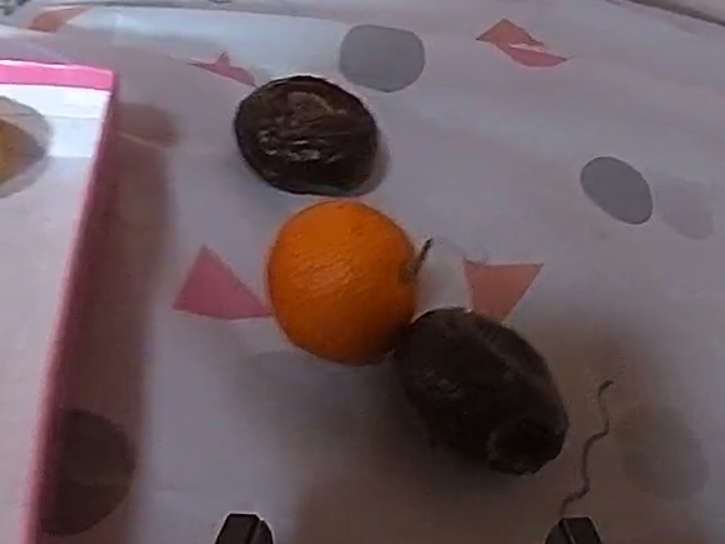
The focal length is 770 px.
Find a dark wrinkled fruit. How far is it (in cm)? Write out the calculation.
Pixel: (476, 383)
Endpoints: (432, 310), (533, 471)
Apparent size = √((533 − 432)² + (471 − 310)²) = 190 px
Actual size ≈ 4.3 cm
Distance = focal length × actual size / apparent size = 770 × 4.3 / 190 = 17.4 cm
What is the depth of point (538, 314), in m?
0.227
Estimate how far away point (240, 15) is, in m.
0.256
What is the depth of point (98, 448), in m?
0.157
